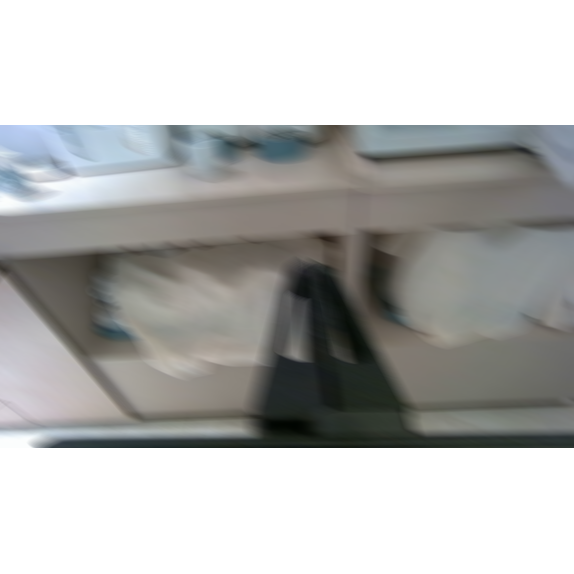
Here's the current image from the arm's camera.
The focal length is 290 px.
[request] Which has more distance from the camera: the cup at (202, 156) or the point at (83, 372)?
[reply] point at (83, 372)
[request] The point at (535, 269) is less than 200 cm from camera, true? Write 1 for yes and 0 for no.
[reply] 1
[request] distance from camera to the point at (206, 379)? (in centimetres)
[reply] 96.8
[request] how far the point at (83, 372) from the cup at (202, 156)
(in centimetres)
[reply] 79.2
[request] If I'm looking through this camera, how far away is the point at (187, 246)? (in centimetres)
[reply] 96.0
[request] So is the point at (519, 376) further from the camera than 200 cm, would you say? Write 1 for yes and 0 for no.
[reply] 0
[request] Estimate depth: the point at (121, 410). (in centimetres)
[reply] 107.3
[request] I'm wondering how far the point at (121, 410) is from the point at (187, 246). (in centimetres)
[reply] 66.8
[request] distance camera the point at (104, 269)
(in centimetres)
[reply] 100.5
